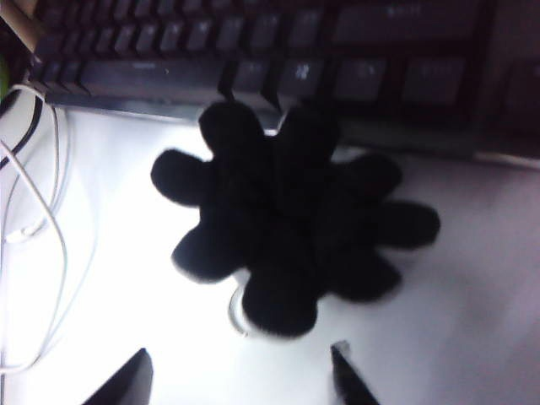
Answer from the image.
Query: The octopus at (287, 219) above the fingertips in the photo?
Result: Yes.
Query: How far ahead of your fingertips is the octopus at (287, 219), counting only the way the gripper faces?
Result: Around 4.3 cm to go.
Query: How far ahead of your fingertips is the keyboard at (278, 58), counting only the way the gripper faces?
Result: Around 9.5 cm to go.
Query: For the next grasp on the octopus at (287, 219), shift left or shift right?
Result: Right.
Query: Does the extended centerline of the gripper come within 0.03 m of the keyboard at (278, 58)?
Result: no
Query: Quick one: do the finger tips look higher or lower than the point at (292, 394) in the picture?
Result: The finger tips are higher in the picture.
